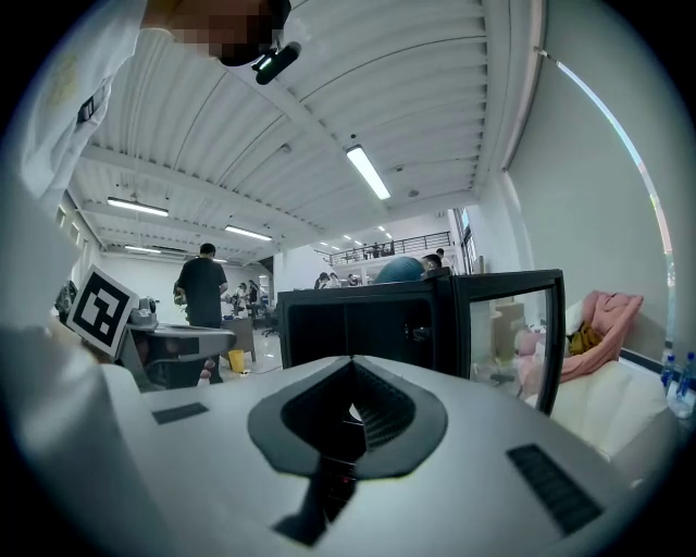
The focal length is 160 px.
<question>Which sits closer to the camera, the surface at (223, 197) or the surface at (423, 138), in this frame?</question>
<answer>The surface at (423, 138) is closer.</answer>
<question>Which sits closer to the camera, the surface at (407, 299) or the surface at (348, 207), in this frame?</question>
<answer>The surface at (407, 299) is closer.</answer>
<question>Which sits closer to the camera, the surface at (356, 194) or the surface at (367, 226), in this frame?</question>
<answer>The surface at (356, 194) is closer.</answer>
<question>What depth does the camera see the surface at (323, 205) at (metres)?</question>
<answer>It's 3.03m away.</answer>
